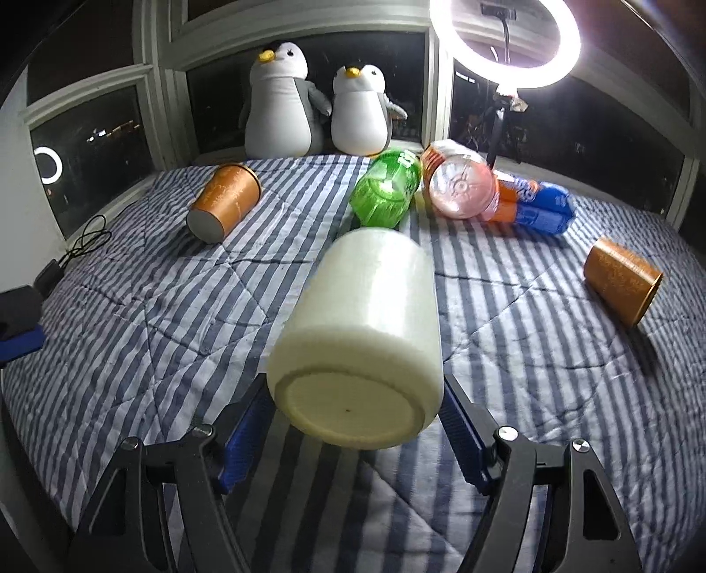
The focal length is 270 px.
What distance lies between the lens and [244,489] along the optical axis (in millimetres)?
115

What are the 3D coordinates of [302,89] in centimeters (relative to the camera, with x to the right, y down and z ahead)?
(-10.7, -44.1, 41.8)

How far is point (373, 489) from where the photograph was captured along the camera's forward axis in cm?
11.8

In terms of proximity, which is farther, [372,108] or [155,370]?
[372,108]

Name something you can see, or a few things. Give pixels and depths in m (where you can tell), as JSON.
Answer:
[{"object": "striped quilt", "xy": [132, 308], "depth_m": 0.213}, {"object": "ring light", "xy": [504, 42]}, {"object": "green bottle", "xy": [386, 187], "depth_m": 0.252}, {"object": "white cup", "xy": [366, 334], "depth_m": 0.083}]

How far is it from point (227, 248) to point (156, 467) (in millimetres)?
261

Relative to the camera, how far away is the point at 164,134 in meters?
0.534

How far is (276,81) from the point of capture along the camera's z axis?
0.391m

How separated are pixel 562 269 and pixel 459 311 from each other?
0.166m

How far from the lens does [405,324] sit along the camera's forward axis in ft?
0.297

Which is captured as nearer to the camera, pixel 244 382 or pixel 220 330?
pixel 244 382

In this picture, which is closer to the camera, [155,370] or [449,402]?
[449,402]

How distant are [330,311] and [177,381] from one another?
0.148 meters

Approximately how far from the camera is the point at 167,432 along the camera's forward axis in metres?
0.133

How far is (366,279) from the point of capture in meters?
0.108

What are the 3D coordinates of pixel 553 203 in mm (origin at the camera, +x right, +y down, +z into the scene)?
(246, -126, 255)

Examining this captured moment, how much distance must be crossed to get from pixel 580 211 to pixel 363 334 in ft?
1.772

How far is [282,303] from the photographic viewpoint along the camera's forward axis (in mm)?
213
